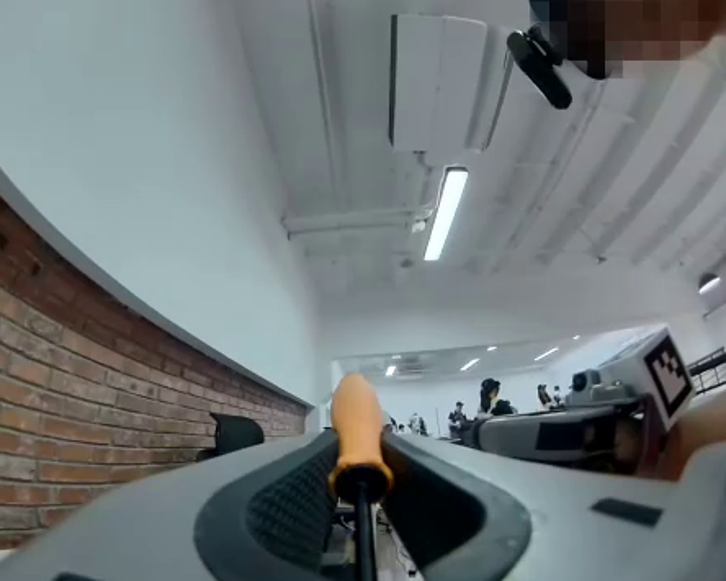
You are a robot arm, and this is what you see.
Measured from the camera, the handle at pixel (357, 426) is 0.10 meters away.
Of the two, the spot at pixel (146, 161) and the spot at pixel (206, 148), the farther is the spot at pixel (206, 148).
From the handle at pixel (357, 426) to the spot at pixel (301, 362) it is 2.60 meters.
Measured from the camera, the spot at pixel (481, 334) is 3.58 meters away.
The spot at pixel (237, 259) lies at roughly 1.28 meters from the camera.
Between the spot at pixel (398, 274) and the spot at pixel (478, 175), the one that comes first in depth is the spot at pixel (478, 175).
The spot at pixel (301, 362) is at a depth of 2.51 meters.
